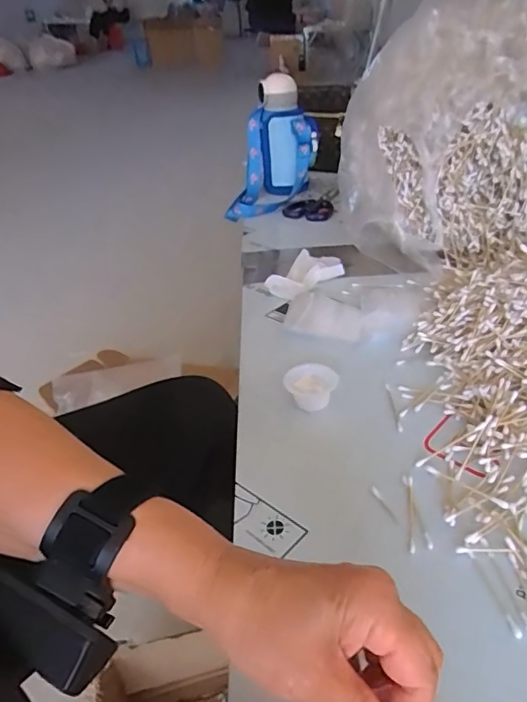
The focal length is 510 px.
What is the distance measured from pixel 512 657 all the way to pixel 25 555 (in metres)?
0.297

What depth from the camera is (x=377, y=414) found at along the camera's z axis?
50.1 cm

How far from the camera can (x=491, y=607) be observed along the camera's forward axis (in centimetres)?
32.8

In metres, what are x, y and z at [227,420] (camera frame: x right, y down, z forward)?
(-0.035, 0.069, 0.507)

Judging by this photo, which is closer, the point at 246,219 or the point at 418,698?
the point at 418,698

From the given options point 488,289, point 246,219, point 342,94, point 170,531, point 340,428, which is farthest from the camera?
point 342,94

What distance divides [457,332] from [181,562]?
1.413 feet

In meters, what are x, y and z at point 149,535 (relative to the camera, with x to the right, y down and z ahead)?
(-0.054, 0.088, 0.243)

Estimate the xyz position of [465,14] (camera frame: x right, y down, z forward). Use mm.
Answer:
(279, -461, 713)

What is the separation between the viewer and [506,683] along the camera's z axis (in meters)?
0.293

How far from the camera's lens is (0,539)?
260mm

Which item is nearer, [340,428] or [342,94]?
[340,428]

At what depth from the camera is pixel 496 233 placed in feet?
2.290

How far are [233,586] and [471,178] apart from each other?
659 mm

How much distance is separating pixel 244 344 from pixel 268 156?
22.08 inches

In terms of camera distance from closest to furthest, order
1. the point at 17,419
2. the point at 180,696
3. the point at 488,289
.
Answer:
the point at 17,419 < the point at 488,289 < the point at 180,696

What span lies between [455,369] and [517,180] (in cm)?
32.5

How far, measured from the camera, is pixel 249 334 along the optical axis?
0.647 metres

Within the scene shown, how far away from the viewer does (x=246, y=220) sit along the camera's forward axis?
97.0 centimetres

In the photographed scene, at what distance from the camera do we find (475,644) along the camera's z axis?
0.314 metres

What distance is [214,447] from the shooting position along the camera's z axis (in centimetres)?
49.1

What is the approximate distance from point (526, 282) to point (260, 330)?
31.5cm

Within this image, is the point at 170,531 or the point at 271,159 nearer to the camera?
the point at 170,531
